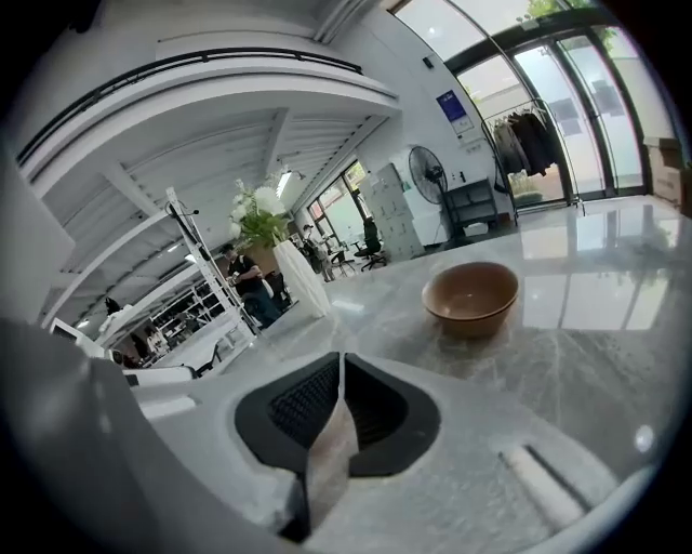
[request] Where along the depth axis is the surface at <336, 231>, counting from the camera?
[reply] Around 550.9 centimetres.
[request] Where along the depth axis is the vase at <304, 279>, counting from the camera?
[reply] Around 38.2 centimetres.
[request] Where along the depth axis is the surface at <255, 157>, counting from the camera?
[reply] Around 219.5 centimetres.
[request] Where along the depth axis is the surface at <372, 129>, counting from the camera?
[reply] Around 254.5 centimetres.
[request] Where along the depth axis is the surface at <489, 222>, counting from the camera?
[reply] Around 192.2 centimetres.
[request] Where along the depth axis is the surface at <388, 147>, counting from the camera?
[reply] Around 262.0 centimetres.
